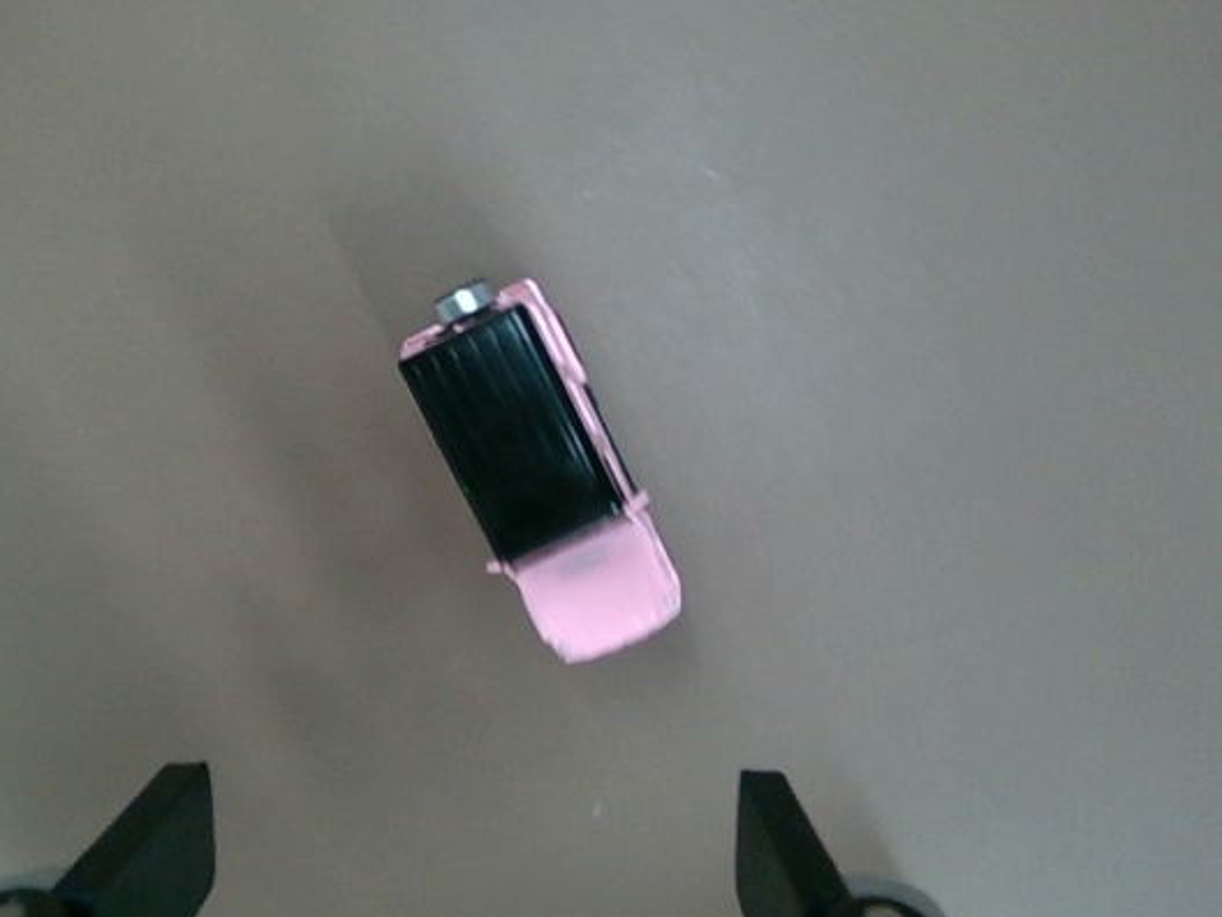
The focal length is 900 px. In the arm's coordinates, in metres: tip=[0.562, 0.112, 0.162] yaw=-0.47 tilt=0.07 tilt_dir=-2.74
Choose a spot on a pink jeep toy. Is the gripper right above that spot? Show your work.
Pink jeep toy: at (540, 478)
Where the gripper would land: (521, 595)
Error right in the picture ~ 0.007 m
Error up in the picture ~ 0.039 m
Picture right, in the arm's axes = (cos(yaw), sin(yaw)) = (cos(-0.47), sin(-0.47)) = (0.892, -0.453)
Picture up, in the arm's axes = (-sin(yaw), cos(yaw)) = (0.453, 0.892)
Move = error right * picture right + error up * picture up = 0.007 * (0.892, -0.453) + 0.039 * (0.453, 0.892) = (0.024, 0.032) m
Goal = tip + move = (0.562, 0.112) + (0.024, 0.032) = (0.586, 0.144) m
Length of the move = sqrt(0.024**2 + 0.032**2) = 0.040 m
Lined up (within 0.02 m)? 0.040 >= 0.02, so no
